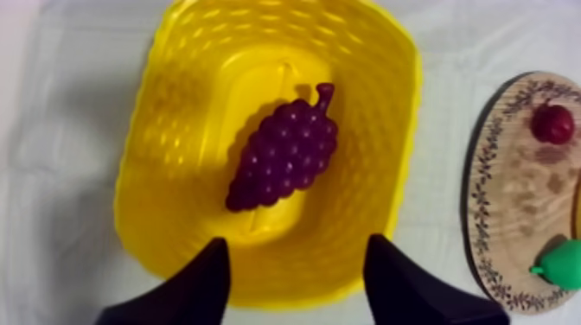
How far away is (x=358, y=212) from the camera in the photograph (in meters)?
0.27

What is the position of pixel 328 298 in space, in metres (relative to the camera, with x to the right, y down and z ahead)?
(0.028, 0.095, 0.224)

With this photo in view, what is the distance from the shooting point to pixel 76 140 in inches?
11.78

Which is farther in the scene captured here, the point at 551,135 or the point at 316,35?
the point at 551,135

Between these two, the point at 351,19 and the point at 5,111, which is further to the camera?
the point at 5,111

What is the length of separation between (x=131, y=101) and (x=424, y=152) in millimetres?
304

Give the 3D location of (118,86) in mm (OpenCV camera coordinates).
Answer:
(-176, -82, 303)

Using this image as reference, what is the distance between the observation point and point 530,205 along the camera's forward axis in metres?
0.34

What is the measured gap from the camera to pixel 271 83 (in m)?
0.31

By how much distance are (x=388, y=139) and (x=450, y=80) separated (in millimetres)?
157

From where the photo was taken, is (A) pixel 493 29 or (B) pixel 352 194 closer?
(B) pixel 352 194

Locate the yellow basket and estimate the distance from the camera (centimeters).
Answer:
(173, 104), 24.6 centimeters

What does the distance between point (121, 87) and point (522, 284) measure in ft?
1.71

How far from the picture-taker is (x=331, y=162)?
0.31 metres

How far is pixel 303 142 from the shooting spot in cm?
28.1

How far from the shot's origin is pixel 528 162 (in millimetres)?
338

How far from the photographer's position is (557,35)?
13.80 inches

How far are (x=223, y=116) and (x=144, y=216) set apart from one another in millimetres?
126
